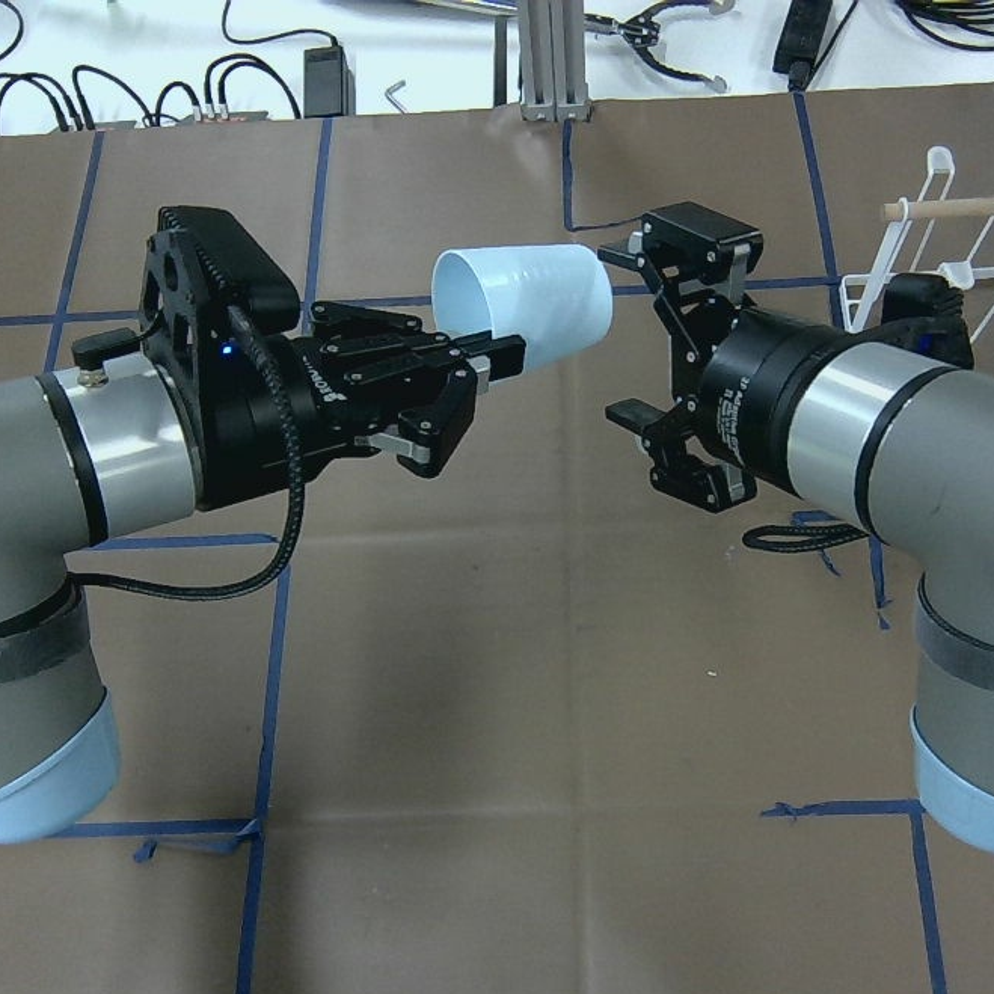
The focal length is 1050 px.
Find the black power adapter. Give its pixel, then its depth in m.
(328, 83), 1.202 m
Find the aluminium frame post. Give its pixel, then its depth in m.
(551, 67), 1.006 m
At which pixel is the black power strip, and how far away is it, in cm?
(801, 30), 119.8 cm
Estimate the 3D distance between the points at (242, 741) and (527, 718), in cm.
22.5
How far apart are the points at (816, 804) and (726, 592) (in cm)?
17.9
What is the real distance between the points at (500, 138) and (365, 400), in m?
0.67
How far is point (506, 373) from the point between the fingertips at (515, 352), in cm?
1.8
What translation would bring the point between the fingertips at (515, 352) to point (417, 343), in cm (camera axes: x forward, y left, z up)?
-2.8, 4.9, 0.0
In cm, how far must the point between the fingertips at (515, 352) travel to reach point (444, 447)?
9.0
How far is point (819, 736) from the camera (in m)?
0.80
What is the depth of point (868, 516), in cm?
41.5
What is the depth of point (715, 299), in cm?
49.3
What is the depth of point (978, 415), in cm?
37.6
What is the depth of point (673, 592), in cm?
85.4
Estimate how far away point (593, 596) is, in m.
0.86
